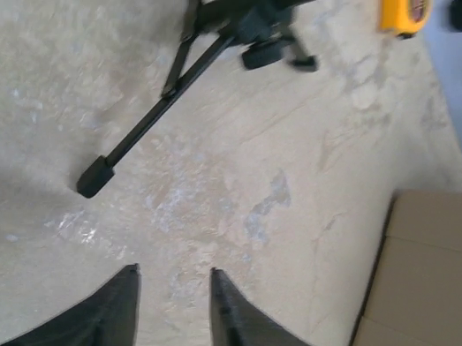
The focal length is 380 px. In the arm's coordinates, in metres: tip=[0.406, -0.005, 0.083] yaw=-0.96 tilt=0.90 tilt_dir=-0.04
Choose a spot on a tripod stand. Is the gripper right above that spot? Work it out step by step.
Tripod stand: pixel (250, 22)
Spot straight below the gripper: (93, 237)
Gap right in the image ≈ 0.049 m
Gap up in the image ≈ 0.105 m
Image right, in the arm's axes = (cos(yaw), sin(yaw)) = (cos(-0.96), sin(-0.96)) = (0.574, -0.819)
Image up, in the arm's axes = (-sin(yaw), cos(yaw)) = (0.819, 0.574)
Move = gap right × image right + gap up × image up = 0.049 × (0.574, -0.819) + 0.105 × (0.819, 0.574) = (0.114, 0.020) m
New position = tip + move = (0.406, -0.005) + (0.114, 0.020) = (0.520, 0.015) m
Length of the move = √(0.114² + 0.020²) = 0.116 m
Lined up (within 0.02 m)? 0.116 ≥ 0.02, so no
